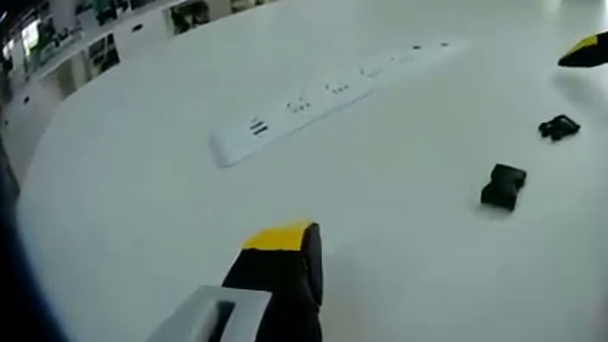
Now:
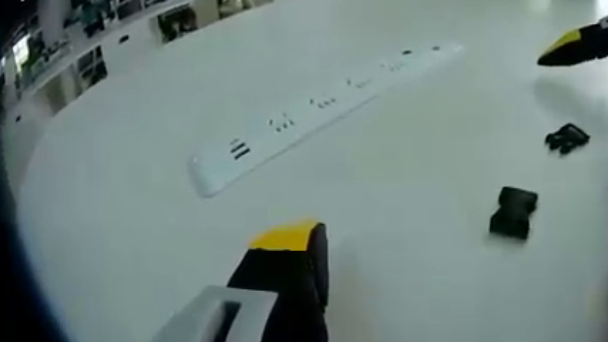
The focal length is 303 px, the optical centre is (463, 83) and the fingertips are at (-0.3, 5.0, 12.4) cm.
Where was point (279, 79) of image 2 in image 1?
[295, 67]
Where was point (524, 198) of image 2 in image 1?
[517, 176]
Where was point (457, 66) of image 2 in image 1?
[466, 61]
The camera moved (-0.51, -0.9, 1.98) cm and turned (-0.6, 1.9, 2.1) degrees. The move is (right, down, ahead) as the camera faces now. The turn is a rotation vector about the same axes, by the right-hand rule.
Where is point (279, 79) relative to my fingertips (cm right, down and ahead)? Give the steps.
Match in image 1: (295, 67)
Lens distortion: too large to triangulate
Depth ≈ 27.0 cm
Right of the camera ≈ -18.9 cm
Down from the camera ≈ -0.5 cm
Offset = (right, down, depth) − fingertips = (-18.9, -0.5, 27.0) − (-0.3, 5.0, 12.4) = (-18.6, -5.5, 14.6) cm
Between the fingers? no
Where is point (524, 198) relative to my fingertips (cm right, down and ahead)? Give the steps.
Match in image 1: (517, 176)
Lens distortion: too large to triangulate
Depth ≈ 14.6 cm
Right of the camera ≈ 3.2 cm
Down from the camera ≈ 5.9 cm
Offset = (right, down, depth) − fingertips = (3.2, 5.9, 14.6) − (-0.3, 5.0, 12.4) = (3.5, 0.9, 2.2) cm
Between the fingers? no
